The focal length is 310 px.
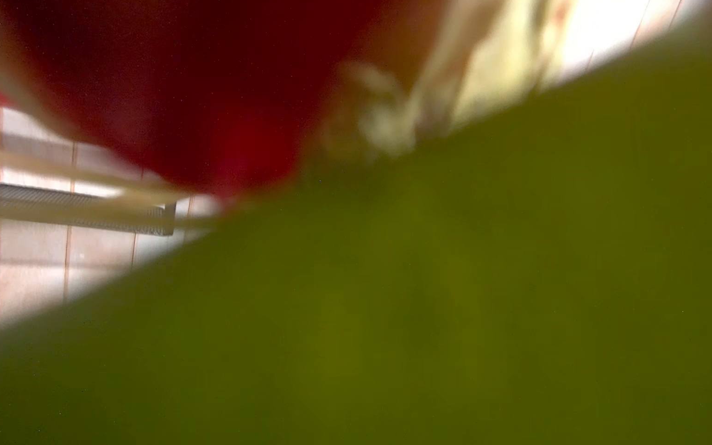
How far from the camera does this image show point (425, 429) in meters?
0.042

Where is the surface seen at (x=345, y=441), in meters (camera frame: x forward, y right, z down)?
(0.041, -0.001, 0.028)

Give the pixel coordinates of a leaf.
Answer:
(472, 344)

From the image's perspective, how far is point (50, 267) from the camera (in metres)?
0.455

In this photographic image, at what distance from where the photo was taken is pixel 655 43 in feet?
0.259

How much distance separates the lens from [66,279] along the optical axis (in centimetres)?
46.6

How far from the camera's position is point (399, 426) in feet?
0.138

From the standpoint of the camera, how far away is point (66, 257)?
0.461 metres

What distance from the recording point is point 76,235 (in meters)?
0.462

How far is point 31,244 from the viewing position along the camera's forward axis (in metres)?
0.441
